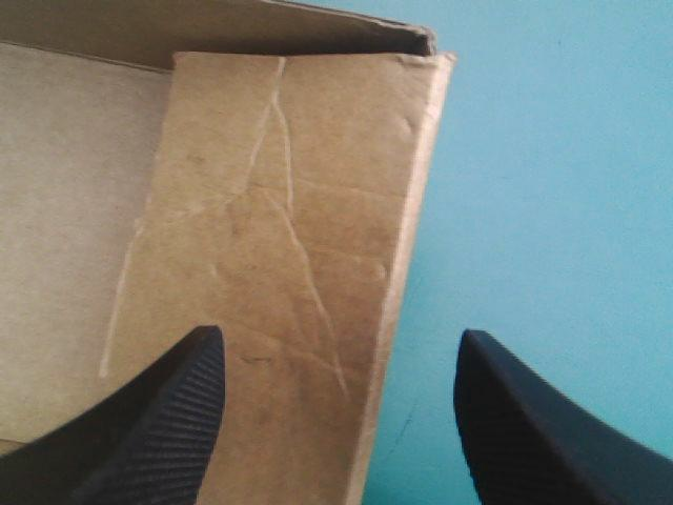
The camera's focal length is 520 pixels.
From the camera's point of view, is the spot at pixel (122,456) or the spot at pixel (22,208) farther away?
spot at pixel (22,208)
Is the spot at pixel (423,387) less than 0.6 m from the camera? Write 1 for yes and 0 for no.
1
In this photo, does the spot at pixel (529,378) lie less than 0.05 m from the point the shot was taken from? Write 1 for yes and 0 for no.
0
What's the straight distance from the spot at pixel (22,208) over to the spot at pixel (32,469), in m?
0.201
